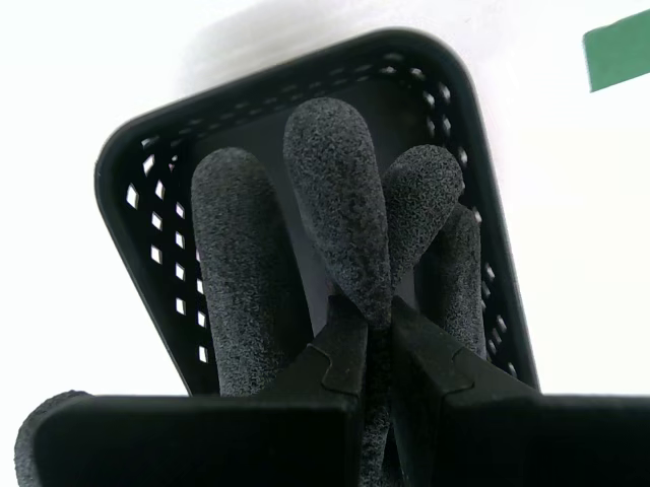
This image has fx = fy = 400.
(1) I want to know how far point (394,99) is from the camera. Use cm. Answer in JSON.
Solution: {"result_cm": 18.2}
(2) Estimate the camera's range to point (447,23). Use cm. Answer in JSON.
Solution: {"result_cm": 17.3}
(3) Does point (589,196) or point (402,394) sit farther from the camera? Answer in JSON.
Solution: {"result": "point (589,196)"}
(4) How far away does point (513,75) sit from the point where this was shot? Use cm. Answer in JSON.
Solution: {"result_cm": 17.6}
